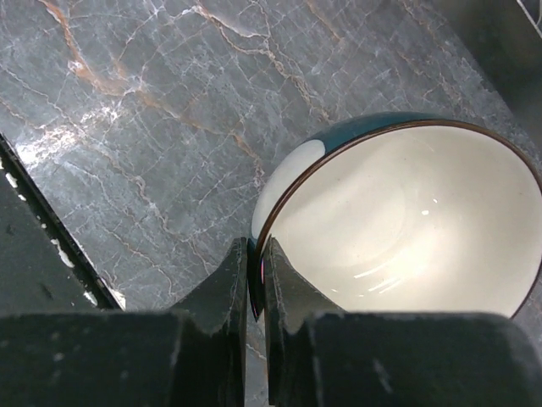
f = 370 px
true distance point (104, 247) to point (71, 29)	4 inches
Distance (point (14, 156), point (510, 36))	9 inches
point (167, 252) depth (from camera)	7 inches
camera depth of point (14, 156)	6 inches
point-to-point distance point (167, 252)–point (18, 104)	4 inches
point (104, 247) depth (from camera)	7 inches
